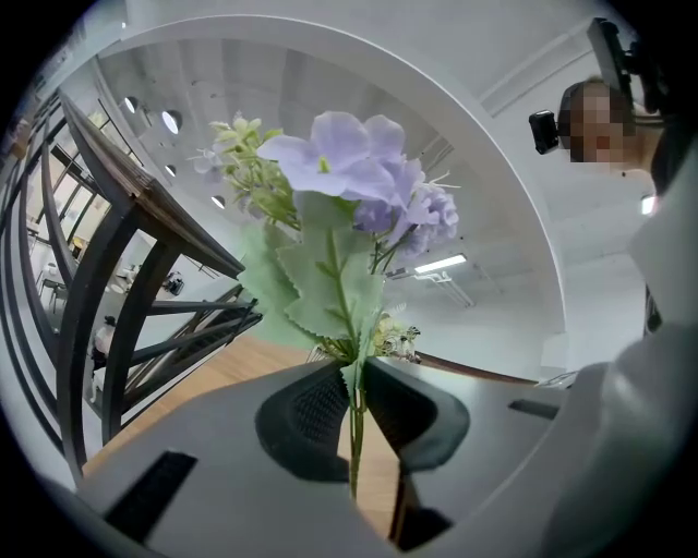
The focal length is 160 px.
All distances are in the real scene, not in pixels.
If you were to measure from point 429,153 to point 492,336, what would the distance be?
375.9 cm

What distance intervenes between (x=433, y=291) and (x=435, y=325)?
107.5 centimetres

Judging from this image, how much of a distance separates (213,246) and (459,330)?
4667 mm

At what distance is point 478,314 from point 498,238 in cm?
191.8

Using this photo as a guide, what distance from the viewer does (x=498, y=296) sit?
3.083 metres

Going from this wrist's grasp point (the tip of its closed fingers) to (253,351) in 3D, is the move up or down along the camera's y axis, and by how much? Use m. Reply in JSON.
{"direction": "down", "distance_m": 0.251}

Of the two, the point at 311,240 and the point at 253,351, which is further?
the point at 253,351

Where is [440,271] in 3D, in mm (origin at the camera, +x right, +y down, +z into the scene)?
(1922, -151, 3356)

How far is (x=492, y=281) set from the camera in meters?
3.075

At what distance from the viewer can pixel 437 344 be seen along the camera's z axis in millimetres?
3935

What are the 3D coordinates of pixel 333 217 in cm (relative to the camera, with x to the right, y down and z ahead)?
(-1.2, -3.8, 9.7)

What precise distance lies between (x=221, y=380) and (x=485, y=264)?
167.48 inches

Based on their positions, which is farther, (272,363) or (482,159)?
(482,159)

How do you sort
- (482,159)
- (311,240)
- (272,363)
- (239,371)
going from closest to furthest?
(311,240), (239,371), (272,363), (482,159)

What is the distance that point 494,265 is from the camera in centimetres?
287.7

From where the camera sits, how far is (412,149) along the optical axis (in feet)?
6.595

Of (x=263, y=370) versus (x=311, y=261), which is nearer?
(x=311, y=261)

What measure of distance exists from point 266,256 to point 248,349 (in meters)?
0.675

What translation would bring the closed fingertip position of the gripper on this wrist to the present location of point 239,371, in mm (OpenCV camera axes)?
(-341, 220, 282)

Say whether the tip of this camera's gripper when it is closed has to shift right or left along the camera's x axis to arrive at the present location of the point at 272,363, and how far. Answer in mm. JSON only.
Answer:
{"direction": "left", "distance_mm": 332}

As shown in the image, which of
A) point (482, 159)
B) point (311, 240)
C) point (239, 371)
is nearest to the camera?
point (311, 240)

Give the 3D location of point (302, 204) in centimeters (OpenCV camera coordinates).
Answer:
(-3.1, -4.6, 9.4)

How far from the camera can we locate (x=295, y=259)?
9.9cm

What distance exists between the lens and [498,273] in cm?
293.2

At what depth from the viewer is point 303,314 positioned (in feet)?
0.338

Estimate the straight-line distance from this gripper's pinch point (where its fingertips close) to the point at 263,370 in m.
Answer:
0.565

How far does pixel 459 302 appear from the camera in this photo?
375.3 cm
